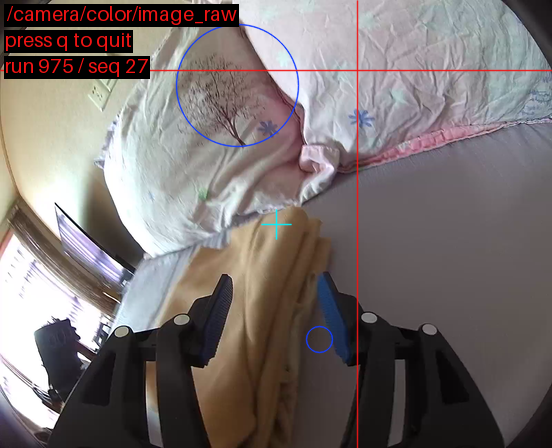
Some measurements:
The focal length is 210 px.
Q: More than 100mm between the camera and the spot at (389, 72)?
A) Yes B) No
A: A
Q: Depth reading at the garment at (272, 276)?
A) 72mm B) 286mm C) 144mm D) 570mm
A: C
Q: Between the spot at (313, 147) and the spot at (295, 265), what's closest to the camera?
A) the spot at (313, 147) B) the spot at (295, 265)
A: B
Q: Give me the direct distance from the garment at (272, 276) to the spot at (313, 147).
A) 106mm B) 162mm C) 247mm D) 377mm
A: B
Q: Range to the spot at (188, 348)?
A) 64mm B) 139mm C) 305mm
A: A
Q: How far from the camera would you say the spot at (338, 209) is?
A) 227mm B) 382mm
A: A
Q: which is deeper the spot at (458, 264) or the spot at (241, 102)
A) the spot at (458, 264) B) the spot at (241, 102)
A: B
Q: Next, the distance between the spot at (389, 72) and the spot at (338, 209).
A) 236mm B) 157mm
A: B
